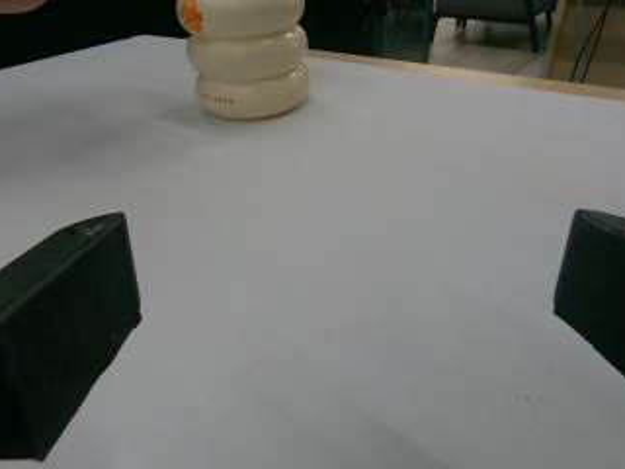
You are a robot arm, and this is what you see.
Which is the more faraway one, the cup at <250, 59> or pixel <381, 176>? -> The cup at <250, 59>
Which is the more faraway one, pixel <569, 73> or pixel <534, 114>? -> Pixel <569, 73>
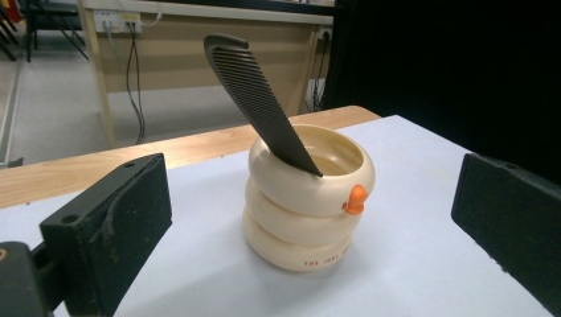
Which is the more faraway one, the comb at <258, 99> or the cup at <307, 198>? -> The cup
Which is the more faraway one, pixel <298, 296> or pixel <316, 60>? -> Pixel <316, 60>
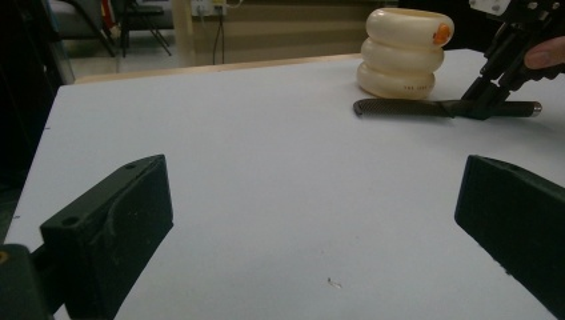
Which is the more faraway one, the comb at <427, 107> or pixel <449, 67>? -> Pixel <449, 67>
Which is the more faraway one, pixel <331, 134> or pixel <455, 302>? -> Pixel <331, 134>
